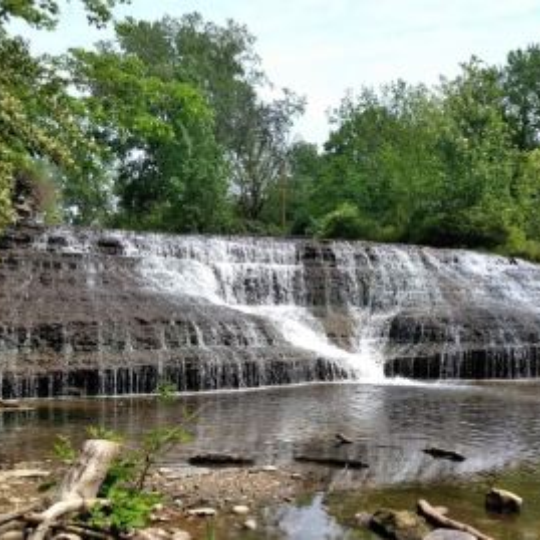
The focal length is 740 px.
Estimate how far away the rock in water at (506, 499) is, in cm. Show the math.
Edges: (484, 497), (522, 506)
Real size ≈ 34.4 cm
Apparent size = √((522 − 484)² + (506 − 497)²) = 39 px
Distance from the camera = focal length × real size ÷ apparent size = 740 × 34.4 ÷ 39 = 652.7 cm
